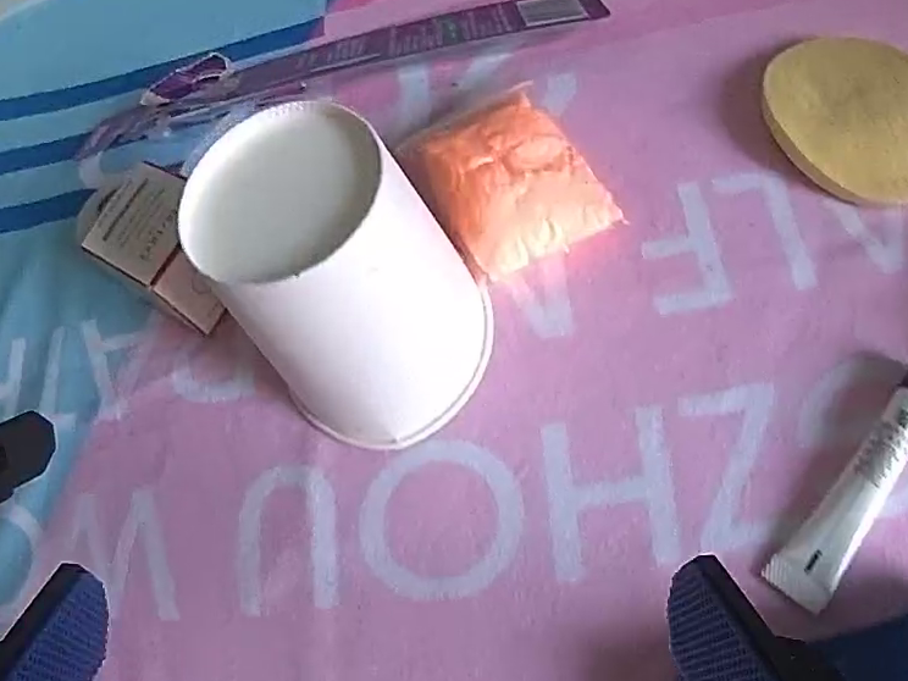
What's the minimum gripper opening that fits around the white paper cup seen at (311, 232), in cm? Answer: The white paper cup seen at (311, 232): about 5.3 centimeters.
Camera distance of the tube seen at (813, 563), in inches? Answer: I'd say 6.9 inches.
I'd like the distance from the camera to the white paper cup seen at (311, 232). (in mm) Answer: Close to 164 millimeters.
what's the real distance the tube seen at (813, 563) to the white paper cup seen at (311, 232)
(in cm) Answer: ~15.7 centimeters
